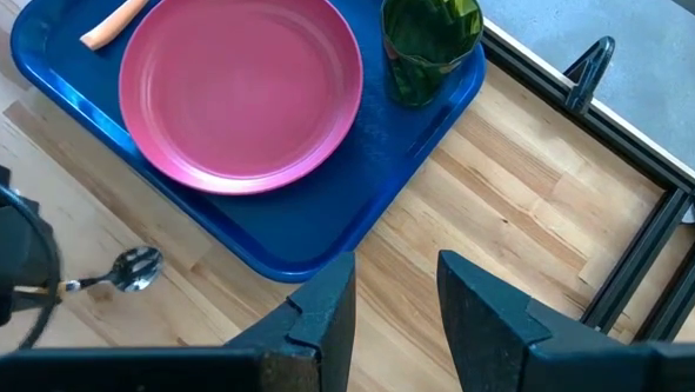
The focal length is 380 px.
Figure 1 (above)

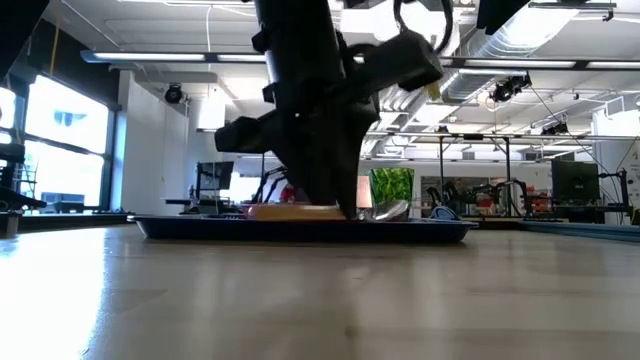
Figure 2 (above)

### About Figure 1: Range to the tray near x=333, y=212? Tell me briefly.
About 408 millimeters.

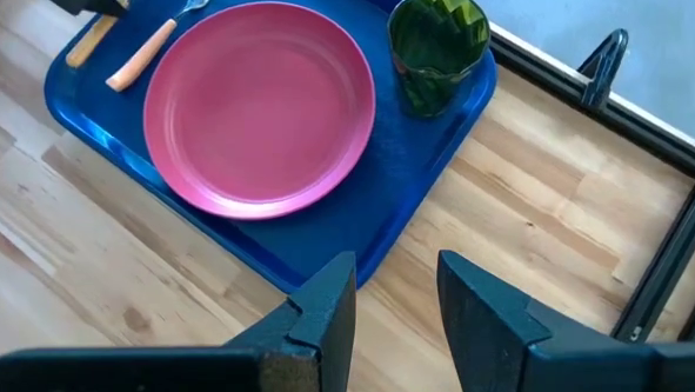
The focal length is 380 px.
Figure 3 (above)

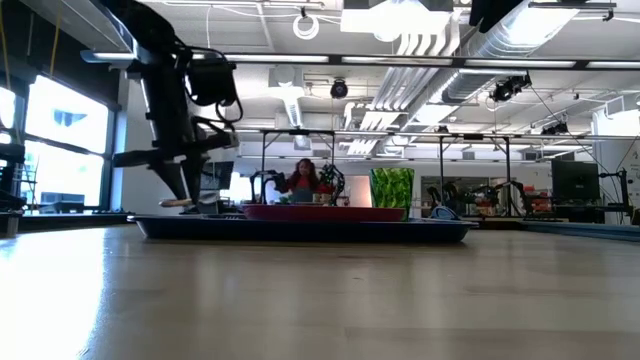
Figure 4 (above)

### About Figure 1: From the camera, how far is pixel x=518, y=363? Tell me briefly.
About 61 millimeters.

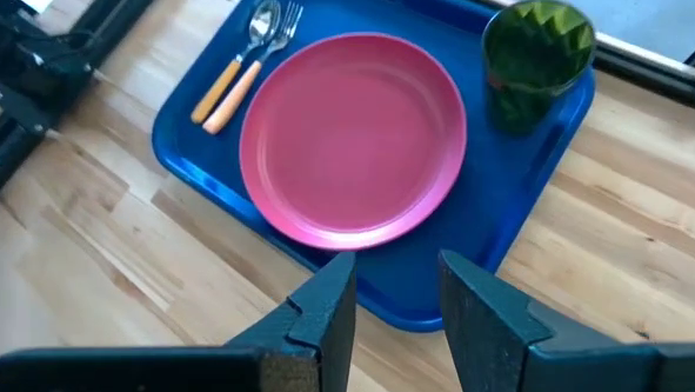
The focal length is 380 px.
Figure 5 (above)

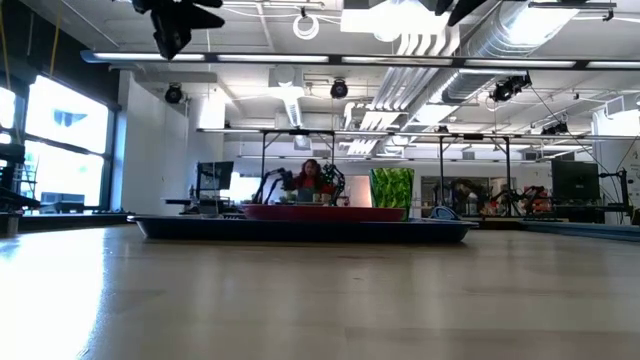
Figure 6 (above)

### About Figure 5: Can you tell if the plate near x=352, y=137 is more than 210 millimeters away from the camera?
yes

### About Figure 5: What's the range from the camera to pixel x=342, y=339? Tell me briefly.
77 millimeters or so.

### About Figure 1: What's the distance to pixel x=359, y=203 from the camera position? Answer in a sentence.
It's 410 millimeters away.

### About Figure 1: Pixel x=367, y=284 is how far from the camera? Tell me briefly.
396 millimeters, roughly.

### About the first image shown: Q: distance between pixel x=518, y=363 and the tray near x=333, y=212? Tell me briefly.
350 millimeters

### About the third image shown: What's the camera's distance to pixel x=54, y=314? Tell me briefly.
Looks like 421 millimeters.

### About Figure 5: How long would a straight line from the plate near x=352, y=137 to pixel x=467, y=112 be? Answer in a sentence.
They're about 134 millimeters apart.

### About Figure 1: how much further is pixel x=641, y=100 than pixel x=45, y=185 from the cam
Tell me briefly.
About 902 millimeters.

